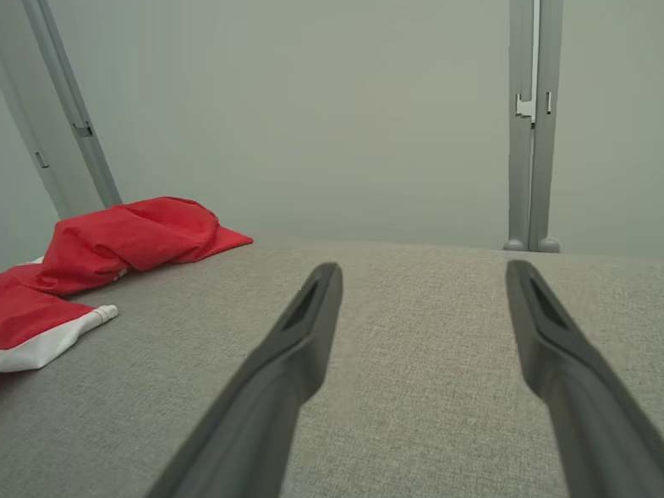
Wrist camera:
From the camera, pixel x=577, y=77 is more distant than pixel x=603, y=334 by 0.269 m.
Pixel x=223, y=82 lies at roughly 0.770 m from the camera.
Seen from the camera, pixel x=415, y=89 lies at a depth of 0.635 m.
From the lens, pixel x=77, y=221 is about 0.473 m away.
Along the camera's viewing axis, pixel x=408, y=286 is 0.376 m out.
The estimated depth of pixel x=244, y=422 from the camera is 0.071 m.
